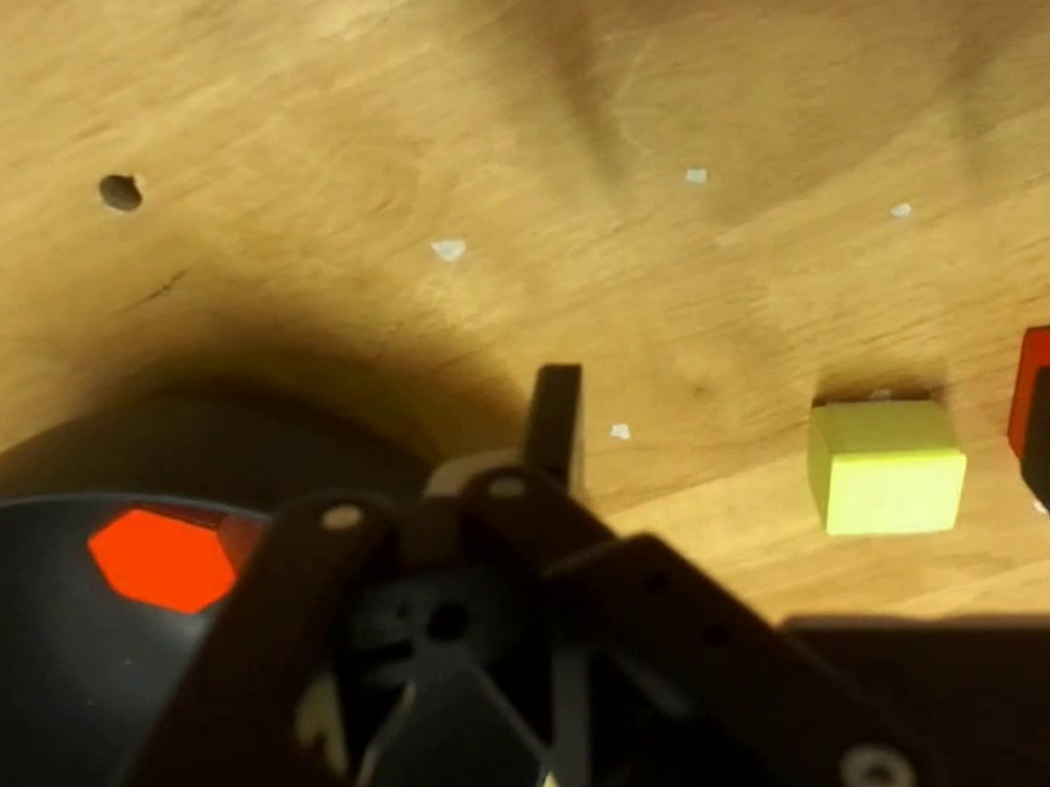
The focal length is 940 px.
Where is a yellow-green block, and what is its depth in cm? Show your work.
Location: (887, 460)
Opposite edges: (809, 469), (965, 465)
Apparent span = sqrt((965 - 809)^2 + (469 - 465)^2) = 156 px
Physical span ≈ 4.0 cm
Distance from the camera = focal length * physical span / apparent span = 940 * 4.0 / 156 = 24.1 cm
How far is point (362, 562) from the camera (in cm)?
10.1
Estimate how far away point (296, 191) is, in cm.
22.3
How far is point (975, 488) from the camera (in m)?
0.284
